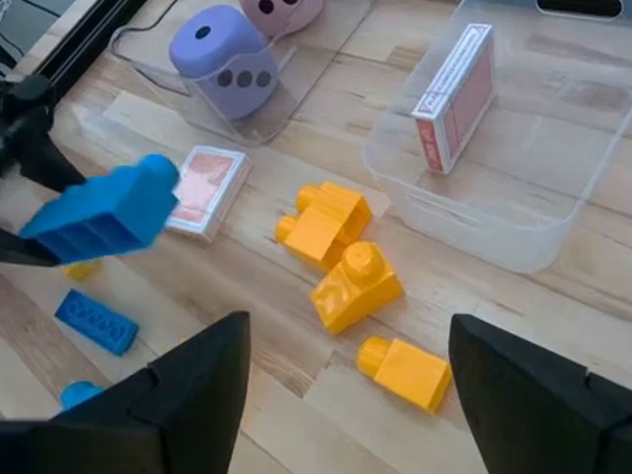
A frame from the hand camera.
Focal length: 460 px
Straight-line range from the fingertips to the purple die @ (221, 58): 38.4 cm.
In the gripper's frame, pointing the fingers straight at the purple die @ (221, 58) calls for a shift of 9.3 cm to the left and 7.4 cm up.
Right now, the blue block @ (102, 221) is 19.8 cm from the gripper tips.
